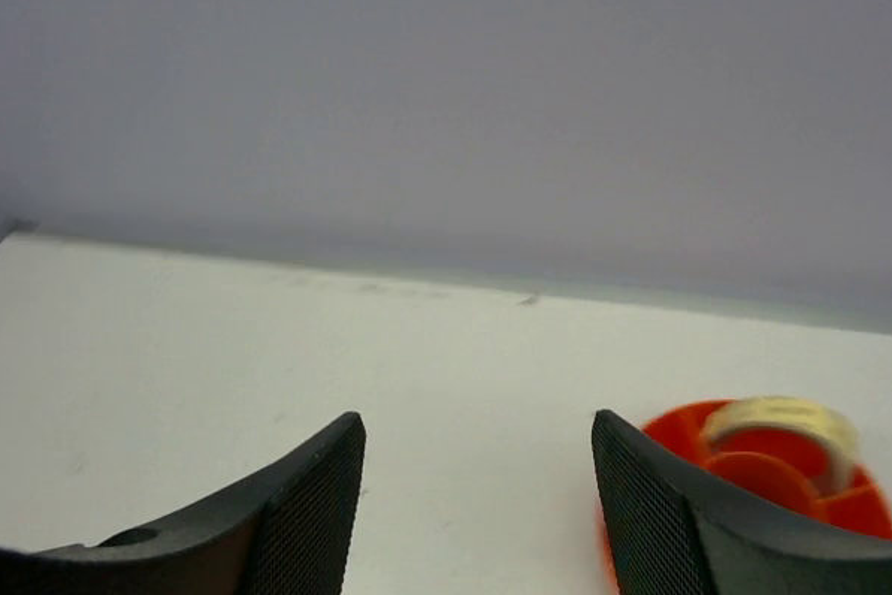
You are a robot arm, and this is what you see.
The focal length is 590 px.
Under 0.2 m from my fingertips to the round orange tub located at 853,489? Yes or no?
no
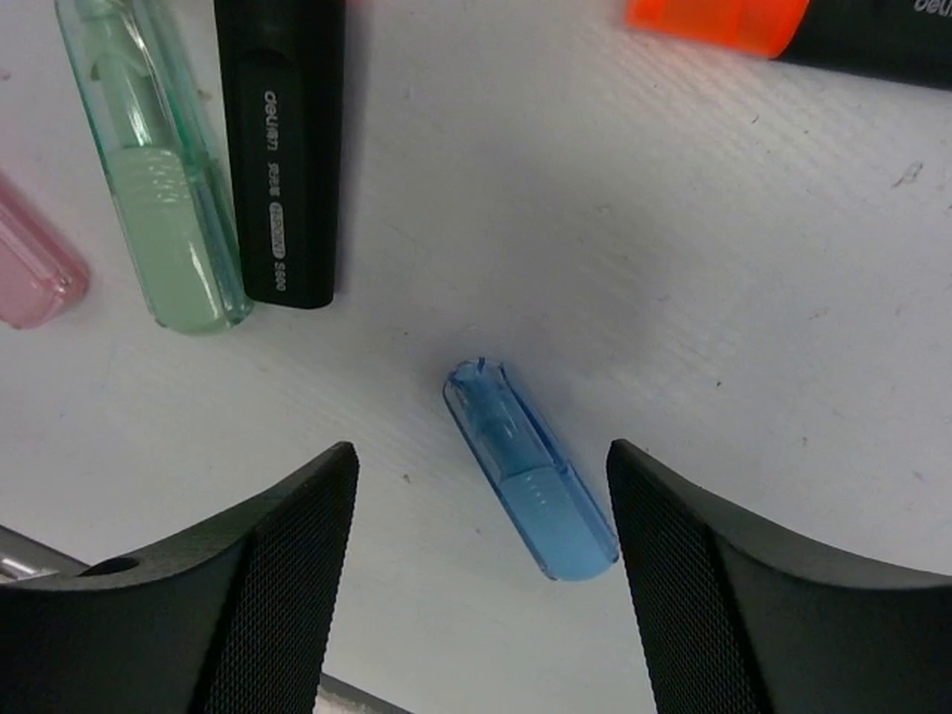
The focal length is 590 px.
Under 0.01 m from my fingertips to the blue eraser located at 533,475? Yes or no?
no
